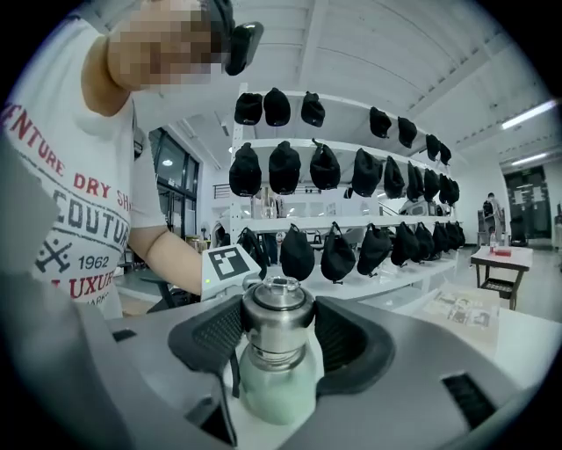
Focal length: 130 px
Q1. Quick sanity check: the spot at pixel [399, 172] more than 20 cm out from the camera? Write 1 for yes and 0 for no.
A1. 1

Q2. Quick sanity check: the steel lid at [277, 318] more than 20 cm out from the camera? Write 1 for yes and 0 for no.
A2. 0

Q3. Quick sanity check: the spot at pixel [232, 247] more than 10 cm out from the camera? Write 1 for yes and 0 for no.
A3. 1

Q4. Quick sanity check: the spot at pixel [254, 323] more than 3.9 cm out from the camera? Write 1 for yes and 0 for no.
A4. 1

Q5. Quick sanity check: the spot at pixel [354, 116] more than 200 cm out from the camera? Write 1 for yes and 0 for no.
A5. 0

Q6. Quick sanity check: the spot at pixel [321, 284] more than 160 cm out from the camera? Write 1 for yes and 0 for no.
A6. 0

